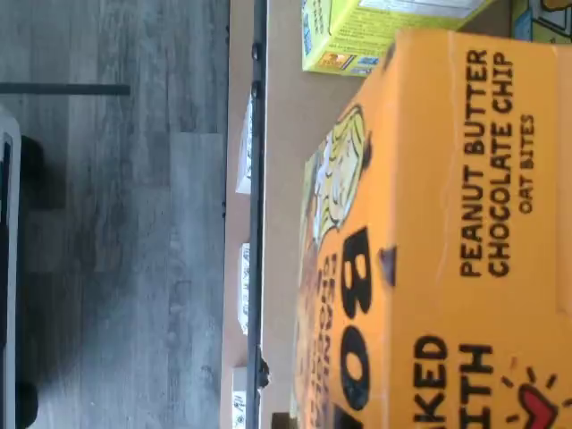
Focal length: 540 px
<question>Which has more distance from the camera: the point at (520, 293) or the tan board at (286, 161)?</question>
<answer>tan board at (286, 161)</answer>
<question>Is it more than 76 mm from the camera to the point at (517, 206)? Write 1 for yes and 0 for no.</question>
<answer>1</answer>
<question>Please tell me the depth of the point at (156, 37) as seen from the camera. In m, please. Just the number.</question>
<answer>0.973</answer>
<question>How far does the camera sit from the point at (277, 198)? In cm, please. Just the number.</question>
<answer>25.7</answer>
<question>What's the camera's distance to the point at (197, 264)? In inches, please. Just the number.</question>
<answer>37.5</answer>
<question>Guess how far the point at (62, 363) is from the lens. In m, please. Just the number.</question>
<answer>0.904</answer>
